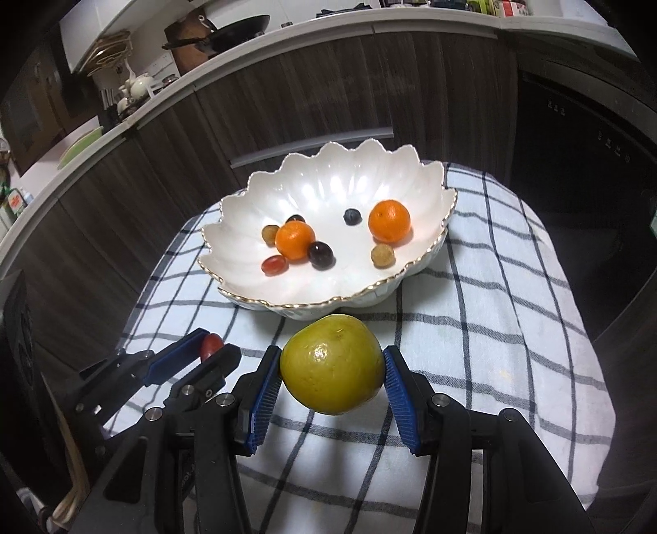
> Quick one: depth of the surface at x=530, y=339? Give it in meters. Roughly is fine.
0.16 meters
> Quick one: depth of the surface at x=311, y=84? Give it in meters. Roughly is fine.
0.56 meters
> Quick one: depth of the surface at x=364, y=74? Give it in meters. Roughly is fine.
0.52 meters
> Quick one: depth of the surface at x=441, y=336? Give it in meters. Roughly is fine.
0.19 meters
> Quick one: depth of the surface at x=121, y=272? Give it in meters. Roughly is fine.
0.70 meters
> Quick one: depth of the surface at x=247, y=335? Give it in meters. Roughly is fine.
0.25 meters
